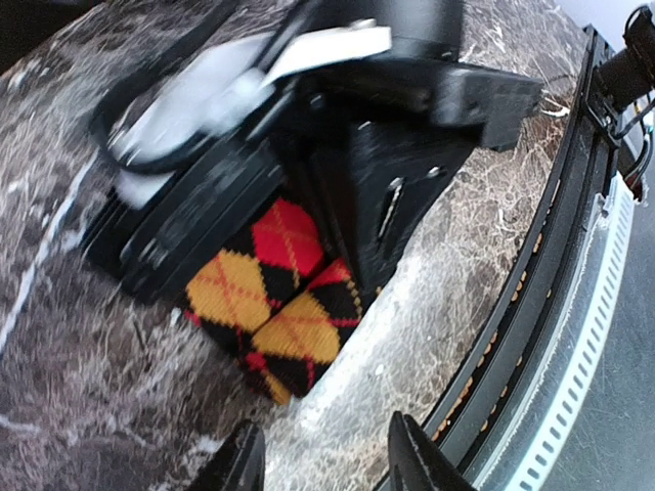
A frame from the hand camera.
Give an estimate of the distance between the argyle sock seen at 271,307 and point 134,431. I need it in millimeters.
roughly 92 millimeters

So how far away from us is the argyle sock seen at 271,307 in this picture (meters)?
Close to 0.149 meters.

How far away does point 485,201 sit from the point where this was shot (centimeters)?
21.6 centimeters, roughly.

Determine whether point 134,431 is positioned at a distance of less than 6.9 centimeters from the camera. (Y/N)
N

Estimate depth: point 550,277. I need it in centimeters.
It's roughly 21.8 centimeters from the lens.

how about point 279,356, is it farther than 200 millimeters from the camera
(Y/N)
N

